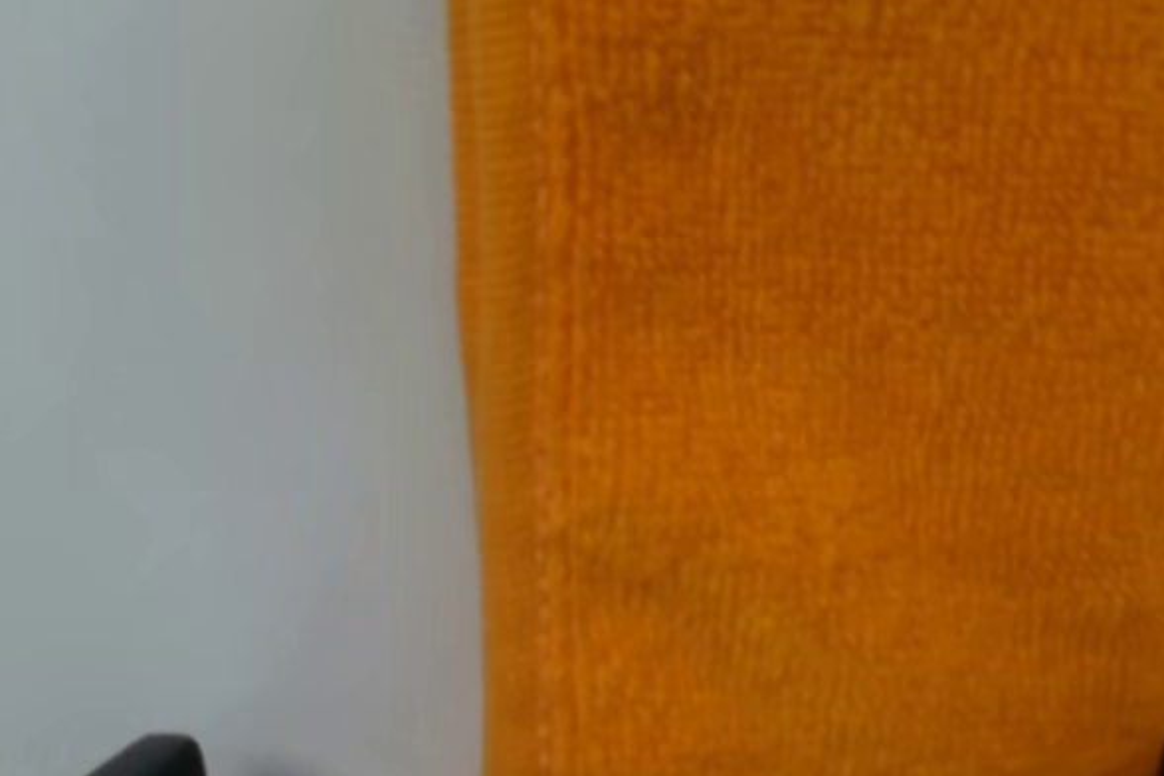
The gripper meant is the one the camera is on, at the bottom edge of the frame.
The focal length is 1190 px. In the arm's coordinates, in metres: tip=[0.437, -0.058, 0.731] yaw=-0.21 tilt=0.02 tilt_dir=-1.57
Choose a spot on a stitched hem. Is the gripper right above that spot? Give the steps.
Stitched hem: at (519, 581)
Where the gripper would land: (675, 774)
Gap right in the picture ≈ -0.015 m
Gap up in the picture ≈ 0.021 m
Picture right, in the arm's axes = (cos(yaw), sin(yaw)) = (cos(-0.21), sin(-0.21)) = (0.978, -0.208)
Picture up, in the arm's axes = (-sin(yaw), cos(yaw)) = (0.208, 0.978)
Move = gap right × picture right + gap up × picture up = -0.015 × (0.978, -0.208) + 0.021 × (0.208, 0.978) = (-0.010, 0.024) m
Target = tip + move = (0.437, -0.058) + (-0.010, 0.024) = (0.427, -0.034) m
Length of the move = √((-0.010)² + 0.024²) = 0.026 m
Lined up (within 0.02 m)? 0.026 ≥ 0.02, so no
